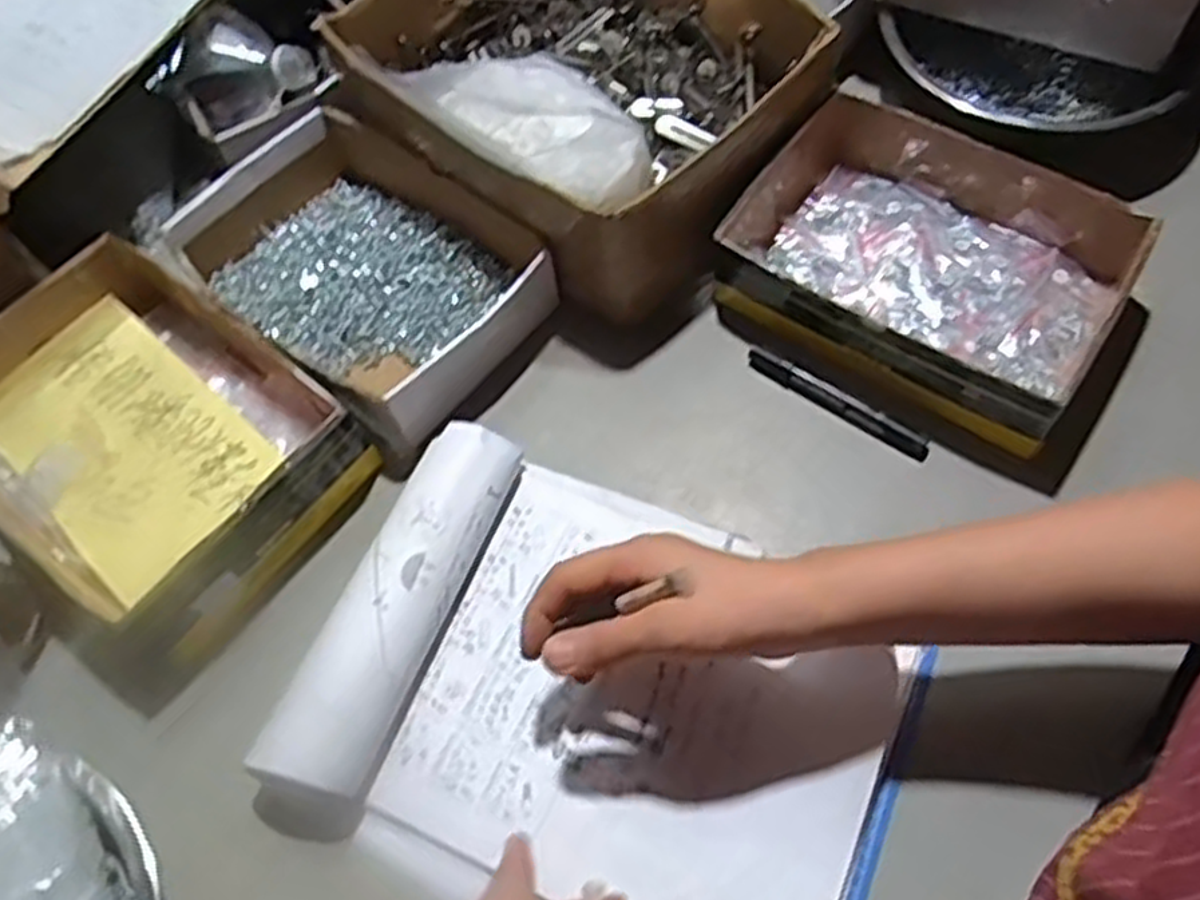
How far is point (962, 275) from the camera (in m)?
0.63
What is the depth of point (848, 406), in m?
0.63
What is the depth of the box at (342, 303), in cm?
69.1
